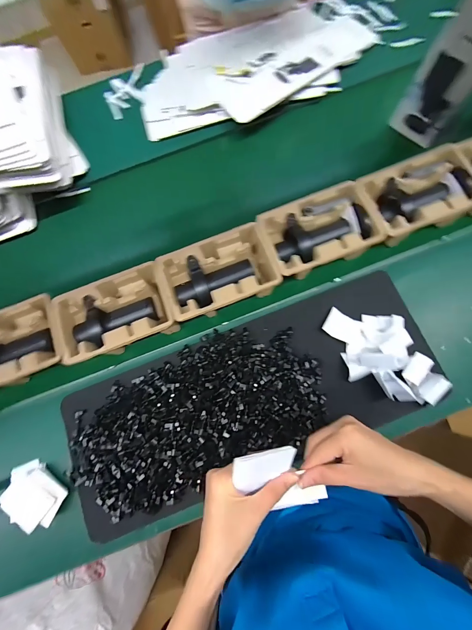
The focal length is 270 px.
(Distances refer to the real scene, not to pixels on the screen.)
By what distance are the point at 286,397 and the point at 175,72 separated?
37.54 inches

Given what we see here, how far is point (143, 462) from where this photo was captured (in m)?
0.513

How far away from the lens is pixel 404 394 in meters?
0.535

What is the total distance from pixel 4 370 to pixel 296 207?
0.664 m

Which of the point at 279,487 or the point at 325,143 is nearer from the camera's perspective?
the point at 279,487

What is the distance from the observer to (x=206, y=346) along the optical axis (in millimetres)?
606

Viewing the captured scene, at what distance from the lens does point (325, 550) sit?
267 millimetres

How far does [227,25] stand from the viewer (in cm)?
82.2

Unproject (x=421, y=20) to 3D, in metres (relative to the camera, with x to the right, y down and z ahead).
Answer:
(0.538, -0.854, 0.782)

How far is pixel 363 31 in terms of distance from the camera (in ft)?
2.561

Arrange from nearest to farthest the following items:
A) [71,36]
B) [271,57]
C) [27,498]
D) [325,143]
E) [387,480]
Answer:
1. [387,480]
2. [27,498]
3. [271,57]
4. [325,143]
5. [71,36]

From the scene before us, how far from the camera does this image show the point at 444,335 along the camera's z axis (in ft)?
1.982

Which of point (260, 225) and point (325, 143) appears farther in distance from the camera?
point (325, 143)

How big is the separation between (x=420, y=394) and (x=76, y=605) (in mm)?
995

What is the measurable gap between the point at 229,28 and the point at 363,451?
1172mm

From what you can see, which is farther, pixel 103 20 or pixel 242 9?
pixel 103 20

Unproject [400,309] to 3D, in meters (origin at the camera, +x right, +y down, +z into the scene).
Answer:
(0.355, -0.013, 0.579)

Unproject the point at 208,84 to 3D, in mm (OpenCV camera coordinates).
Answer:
(-78, -643, 752)

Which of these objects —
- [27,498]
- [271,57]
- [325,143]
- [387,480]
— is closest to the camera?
[387,480]

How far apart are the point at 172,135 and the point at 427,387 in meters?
0.891

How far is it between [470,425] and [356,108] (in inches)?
48.42

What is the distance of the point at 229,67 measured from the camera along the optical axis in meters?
0.745

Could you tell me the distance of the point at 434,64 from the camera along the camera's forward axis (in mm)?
566
